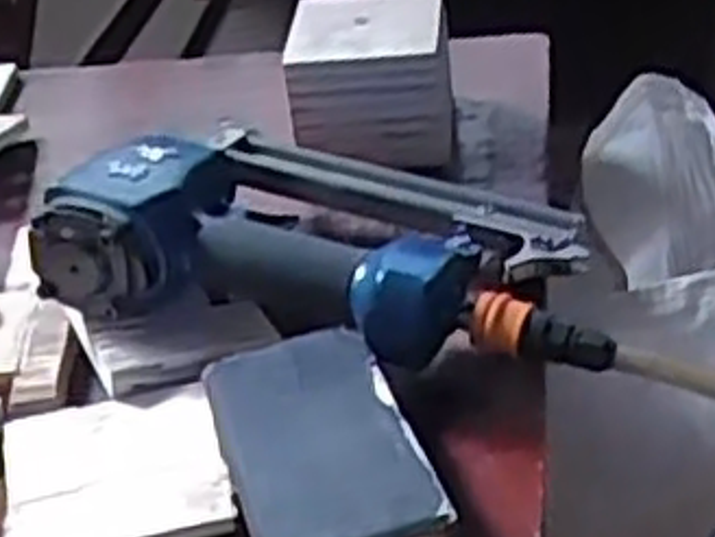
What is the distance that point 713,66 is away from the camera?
1.644 meters

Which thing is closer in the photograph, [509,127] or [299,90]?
[299,90]

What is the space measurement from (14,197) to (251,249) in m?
0.248

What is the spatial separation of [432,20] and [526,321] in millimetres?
283

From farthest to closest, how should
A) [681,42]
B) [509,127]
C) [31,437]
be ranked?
[681,42] > [509,127] > [31,437]

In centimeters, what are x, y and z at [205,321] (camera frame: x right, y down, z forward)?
(-7.2, 2.6, 63.5)

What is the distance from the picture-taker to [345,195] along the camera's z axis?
67.7 centimetres

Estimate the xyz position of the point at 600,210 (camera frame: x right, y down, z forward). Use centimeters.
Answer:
(16.0, -3.8, 85.4)

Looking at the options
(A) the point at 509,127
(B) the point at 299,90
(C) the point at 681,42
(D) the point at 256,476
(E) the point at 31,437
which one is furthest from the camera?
(C) the point at 681,42

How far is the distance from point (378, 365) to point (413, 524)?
0.101 m

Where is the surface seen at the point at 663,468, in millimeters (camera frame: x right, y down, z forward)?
(186, 121, 784)

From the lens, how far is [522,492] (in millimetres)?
541

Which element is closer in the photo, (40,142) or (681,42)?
(40,142)

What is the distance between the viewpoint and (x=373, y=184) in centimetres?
68.0

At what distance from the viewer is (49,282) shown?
61.7 centimetres

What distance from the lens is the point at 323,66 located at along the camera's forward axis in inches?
28.76

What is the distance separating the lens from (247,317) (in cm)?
64.3

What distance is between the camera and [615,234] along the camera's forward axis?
871mm

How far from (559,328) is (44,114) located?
0.466m

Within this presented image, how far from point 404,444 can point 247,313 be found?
0.472 ft

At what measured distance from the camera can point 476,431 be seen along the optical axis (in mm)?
570

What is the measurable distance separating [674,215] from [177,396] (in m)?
0.414

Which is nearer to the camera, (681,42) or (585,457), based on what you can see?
(585,457)
